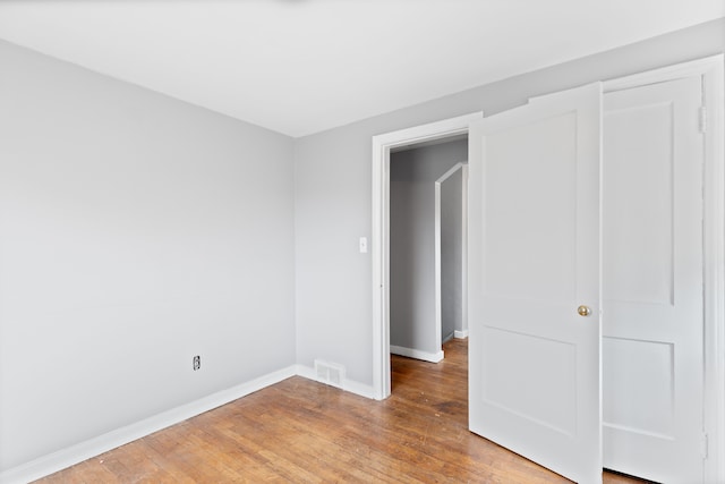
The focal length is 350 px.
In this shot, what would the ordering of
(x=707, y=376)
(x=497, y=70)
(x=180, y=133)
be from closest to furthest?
1. (x=707, y=376)
2. (x=497, y=70)
3. (x=180, y=133)

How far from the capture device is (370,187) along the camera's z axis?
9.85 feet

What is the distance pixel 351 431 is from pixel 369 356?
675 millimetres

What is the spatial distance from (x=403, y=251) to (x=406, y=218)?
38 cm

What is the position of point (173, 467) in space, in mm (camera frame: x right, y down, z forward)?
(-1090, 1303, 2049)

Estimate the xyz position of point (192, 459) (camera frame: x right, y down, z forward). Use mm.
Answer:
(-1022, 1304, 2125)

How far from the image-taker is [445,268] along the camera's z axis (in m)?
4.61

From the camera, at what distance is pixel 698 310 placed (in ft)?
5.70

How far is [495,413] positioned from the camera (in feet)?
7.39

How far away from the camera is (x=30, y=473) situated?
191 centimetres

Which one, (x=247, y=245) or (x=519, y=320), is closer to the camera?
(x=519, y=320)

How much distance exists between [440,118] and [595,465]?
2.28 meters

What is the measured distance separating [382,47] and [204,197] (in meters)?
1.73

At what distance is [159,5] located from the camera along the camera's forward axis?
1.58m

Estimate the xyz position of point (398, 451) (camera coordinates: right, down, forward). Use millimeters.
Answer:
(219, 1288, 2180)

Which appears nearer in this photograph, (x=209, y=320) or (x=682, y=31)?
(x=682, y=31)

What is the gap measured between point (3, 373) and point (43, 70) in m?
1.65

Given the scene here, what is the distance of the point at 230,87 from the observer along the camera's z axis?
2.44 metres

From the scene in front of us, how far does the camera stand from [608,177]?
6.40ft

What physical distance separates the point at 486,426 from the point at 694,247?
154cm

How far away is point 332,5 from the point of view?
1.59 metres

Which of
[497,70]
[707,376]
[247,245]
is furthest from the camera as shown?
[247,245]

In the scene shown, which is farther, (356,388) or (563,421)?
(356,388)
